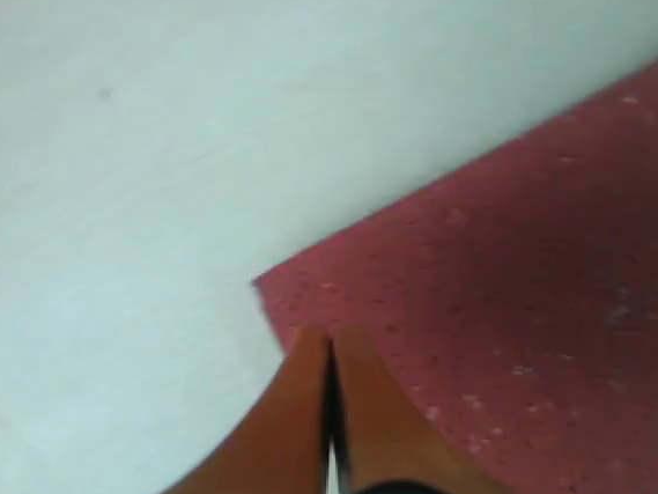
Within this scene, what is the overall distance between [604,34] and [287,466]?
0.772ft

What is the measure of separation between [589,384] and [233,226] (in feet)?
0.471

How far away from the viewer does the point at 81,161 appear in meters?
0.228

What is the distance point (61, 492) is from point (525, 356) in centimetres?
18.1

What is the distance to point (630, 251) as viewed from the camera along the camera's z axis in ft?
0.663

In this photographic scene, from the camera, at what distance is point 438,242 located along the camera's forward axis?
0.204 m

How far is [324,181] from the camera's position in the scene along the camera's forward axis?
23.0 centimetres

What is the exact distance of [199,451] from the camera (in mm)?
227

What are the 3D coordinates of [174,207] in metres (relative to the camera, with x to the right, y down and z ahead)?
(-0.063, -0.016, 0.229)

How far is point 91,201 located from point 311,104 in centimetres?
9.7

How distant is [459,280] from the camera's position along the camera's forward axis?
0.203 metres

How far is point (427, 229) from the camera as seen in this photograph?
204 millimetres

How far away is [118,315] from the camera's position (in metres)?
0.227

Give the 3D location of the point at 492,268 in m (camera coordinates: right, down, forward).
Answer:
(0.058, 0.008, 0.203)

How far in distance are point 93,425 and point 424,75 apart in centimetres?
19.1

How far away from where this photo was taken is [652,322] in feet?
0.667

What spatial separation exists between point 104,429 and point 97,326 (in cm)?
3.9

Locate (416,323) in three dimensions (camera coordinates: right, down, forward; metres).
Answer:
(0.031, 0.027, 0.203)
